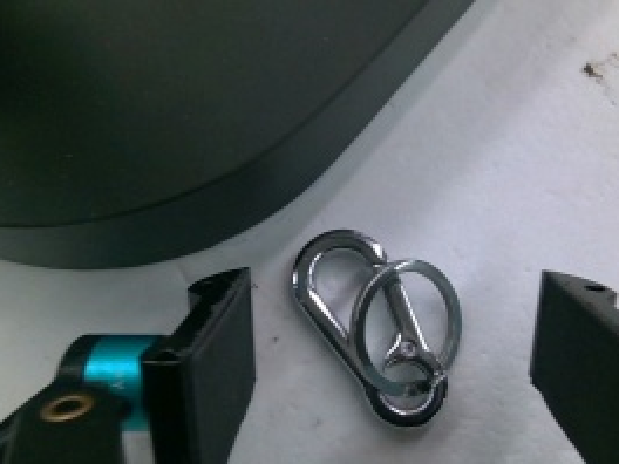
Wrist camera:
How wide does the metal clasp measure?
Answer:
My estimate is 1.2 inches.
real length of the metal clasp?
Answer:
1.8 inches or so.
